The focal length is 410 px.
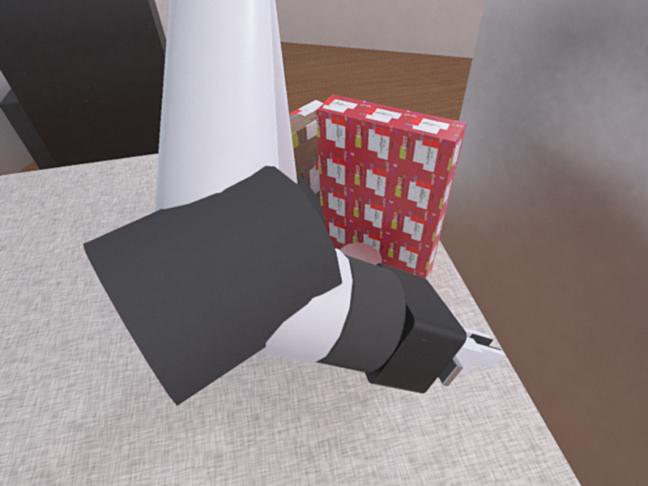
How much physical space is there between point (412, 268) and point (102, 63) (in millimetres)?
1508

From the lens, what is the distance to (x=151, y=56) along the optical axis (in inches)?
62.67

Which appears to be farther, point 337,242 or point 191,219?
point 337,242

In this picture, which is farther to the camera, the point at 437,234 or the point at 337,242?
the point at 337,242

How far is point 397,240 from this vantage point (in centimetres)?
68.9

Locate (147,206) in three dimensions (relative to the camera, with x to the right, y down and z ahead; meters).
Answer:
(-0.403, -0.084, 0.941)

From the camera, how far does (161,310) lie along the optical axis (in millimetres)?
187

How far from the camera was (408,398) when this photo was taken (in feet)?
2.000

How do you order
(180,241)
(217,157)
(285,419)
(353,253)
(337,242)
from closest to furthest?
1. (180,241)
2. (217,157)
3. (285,419)
4. (353,253)
5. (337,242)

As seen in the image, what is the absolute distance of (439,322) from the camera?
267 mm

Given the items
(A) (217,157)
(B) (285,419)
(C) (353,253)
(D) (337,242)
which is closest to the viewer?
(A) (217,157)

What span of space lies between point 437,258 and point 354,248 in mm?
213

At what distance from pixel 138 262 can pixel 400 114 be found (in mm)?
470

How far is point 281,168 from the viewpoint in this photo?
0.510m

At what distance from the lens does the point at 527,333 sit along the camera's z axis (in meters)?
1.064

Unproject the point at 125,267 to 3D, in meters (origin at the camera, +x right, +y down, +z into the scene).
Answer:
(-0.092, 0.011, 0.189)

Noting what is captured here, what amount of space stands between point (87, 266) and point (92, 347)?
0.198 meters

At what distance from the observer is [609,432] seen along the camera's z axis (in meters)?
0.837

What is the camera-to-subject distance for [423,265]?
698 millimetres

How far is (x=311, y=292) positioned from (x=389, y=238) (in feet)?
1.581

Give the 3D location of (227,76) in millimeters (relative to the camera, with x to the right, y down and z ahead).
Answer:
(-61, -104, 258)

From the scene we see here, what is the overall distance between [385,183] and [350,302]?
0.403 metres

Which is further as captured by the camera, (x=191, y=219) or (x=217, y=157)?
(x=217, y=157)
